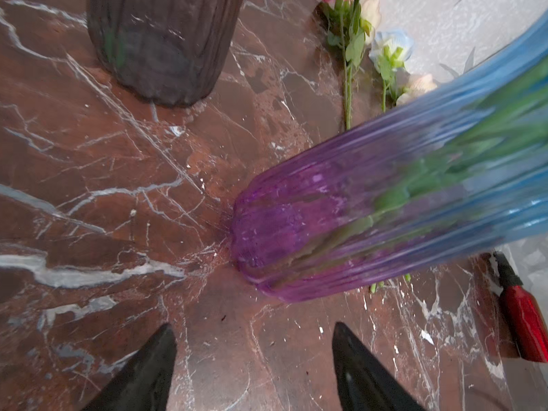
range to the surface at (117,172):
0.161 metres
the surface at (383,218) depth:
0.109 metres
the surface at (511,296) range from camera:
0.489 metres
depth reading for the surface at (235,90):
0.256 metres
depth at the surface at (492,313):
0.466 metres
measured distance the surface at (324,321) to the surface at (383,218):
0.158 metres
closer: the surface at (508,300) or the surface at (324,321):
the surface at (324,321)
